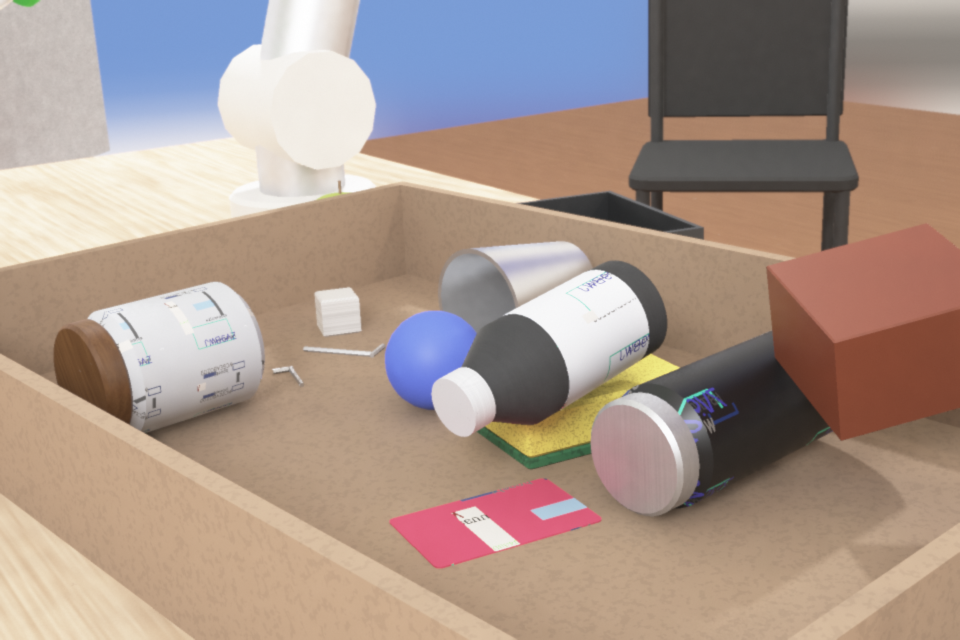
Comparing the ball at [426, 354] with the bottle at [554, 350], the object at greater depth is the ball.
The spot at [455, 439] appears at a camera distance of 677 millimetres.
Between the ball at [426, 354] and the spot at [857, 334], the distance is 250 millimetres.
distance from the card at [493, 522] to the bottle at [554, 350] is roughly 85 millimetres
From the camera's viewpoint, the closer of the card at [493, 522] and the spot at [543, 162] is the card at [493, 522].
